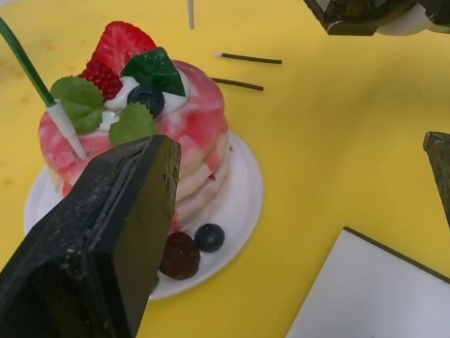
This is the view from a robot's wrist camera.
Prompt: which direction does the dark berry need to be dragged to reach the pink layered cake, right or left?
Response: left

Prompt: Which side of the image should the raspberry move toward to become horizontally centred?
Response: right

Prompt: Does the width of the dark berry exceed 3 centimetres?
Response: No

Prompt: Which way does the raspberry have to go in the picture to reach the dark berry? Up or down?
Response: down

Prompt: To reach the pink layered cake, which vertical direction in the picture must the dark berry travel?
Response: up

